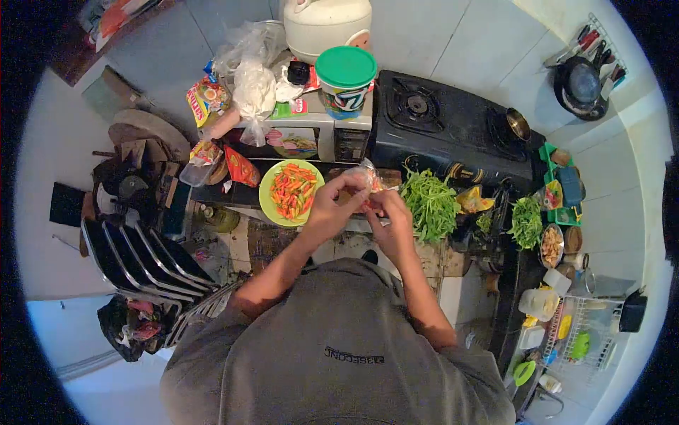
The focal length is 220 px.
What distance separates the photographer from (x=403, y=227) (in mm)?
363

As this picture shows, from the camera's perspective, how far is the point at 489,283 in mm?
1347

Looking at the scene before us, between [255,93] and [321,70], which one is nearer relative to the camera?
[321,70]

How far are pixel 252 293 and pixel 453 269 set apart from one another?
148.8cm

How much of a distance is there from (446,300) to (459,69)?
1.53m

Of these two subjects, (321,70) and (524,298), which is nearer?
(321,70)

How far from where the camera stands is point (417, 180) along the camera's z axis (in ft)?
2.13

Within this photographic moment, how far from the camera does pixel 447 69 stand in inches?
26.96

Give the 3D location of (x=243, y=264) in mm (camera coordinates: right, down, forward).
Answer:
(-770, 394, 1457)

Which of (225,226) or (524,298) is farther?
(225,226)

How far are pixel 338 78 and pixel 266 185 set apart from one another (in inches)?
18.17

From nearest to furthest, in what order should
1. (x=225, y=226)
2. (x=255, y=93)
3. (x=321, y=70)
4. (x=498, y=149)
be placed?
(x=321, y=70), (x=255, y=93), (x=498, y=149), (x=225, y=226)

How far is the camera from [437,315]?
382 millimetres

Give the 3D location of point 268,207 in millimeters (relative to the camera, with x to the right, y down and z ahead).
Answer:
(-256, -13, 674)

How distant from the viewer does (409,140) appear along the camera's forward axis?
0.67 m

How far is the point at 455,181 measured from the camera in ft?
2.33

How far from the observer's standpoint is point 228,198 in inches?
53.94

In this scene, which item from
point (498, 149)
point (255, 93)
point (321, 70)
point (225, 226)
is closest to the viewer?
point (321, 70)

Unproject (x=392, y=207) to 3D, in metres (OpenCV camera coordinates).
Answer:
(0.077, -0.007, 0.367)

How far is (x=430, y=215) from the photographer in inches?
24.22

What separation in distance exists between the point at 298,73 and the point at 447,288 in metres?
1.62

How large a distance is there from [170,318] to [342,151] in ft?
3.20

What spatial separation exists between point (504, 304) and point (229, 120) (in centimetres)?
189.4
